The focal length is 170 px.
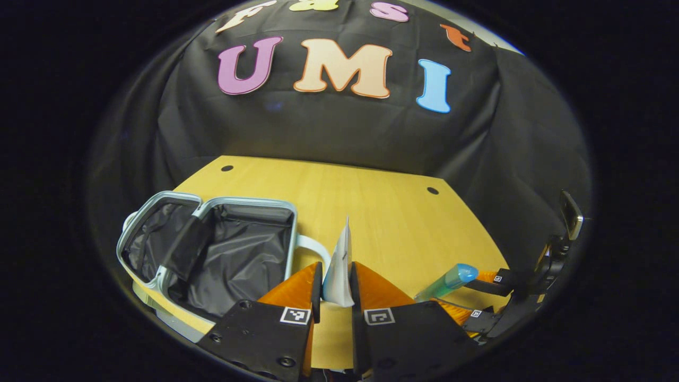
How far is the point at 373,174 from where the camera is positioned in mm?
663

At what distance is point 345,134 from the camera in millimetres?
611

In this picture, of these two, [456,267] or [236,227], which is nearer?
[456,267]

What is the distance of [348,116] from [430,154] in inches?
15.49

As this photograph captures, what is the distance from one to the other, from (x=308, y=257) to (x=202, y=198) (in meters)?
0.412

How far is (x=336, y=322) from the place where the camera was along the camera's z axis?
19.9 centimetres

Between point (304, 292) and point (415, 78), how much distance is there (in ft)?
2.424

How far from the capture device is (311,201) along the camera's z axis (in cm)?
47.3

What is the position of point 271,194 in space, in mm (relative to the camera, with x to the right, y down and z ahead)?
(-202, 1, 480)

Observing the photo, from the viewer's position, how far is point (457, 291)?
0.788 feet

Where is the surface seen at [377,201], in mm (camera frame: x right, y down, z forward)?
(116, 25, 505)

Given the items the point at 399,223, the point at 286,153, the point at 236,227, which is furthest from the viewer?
the point at 286,153

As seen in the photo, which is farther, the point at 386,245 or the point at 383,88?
the point at 383,88

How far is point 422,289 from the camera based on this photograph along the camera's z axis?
10.05 inches

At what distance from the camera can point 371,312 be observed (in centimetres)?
6.1

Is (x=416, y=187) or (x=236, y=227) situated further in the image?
(x=416, y=187)

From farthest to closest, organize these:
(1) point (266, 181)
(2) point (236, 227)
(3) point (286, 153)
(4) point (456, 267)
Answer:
(3) point (286, 153)
(1) point (266, 181)
(2) point (236, 227)
(4) point (456, 267)

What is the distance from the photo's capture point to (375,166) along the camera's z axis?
703 millimetres

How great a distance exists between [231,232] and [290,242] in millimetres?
167

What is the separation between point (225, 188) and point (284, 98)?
41.7 cm

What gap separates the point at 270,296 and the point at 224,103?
781 millimetres

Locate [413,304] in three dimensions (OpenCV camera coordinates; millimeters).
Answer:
(37, 62, 61)

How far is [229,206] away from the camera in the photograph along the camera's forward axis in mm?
325
